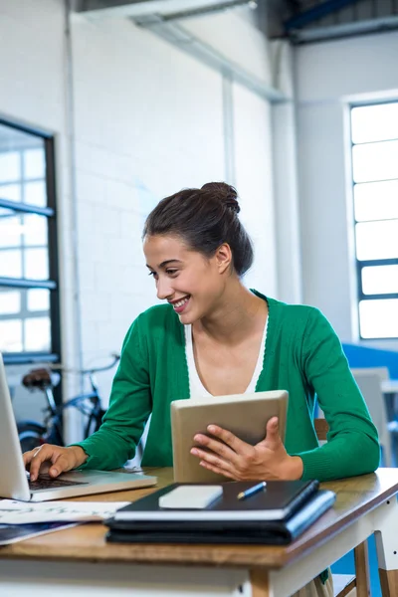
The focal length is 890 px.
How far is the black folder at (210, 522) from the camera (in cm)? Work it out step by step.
Opposite edges: (116, 511), (326, 511)
Real size ~ 24.2 cm
Apparent size = 326 - 116 = 210 px
Depth = focal length * real size / apparent size = 890 * 24.2 / 210 = 102.6 cm
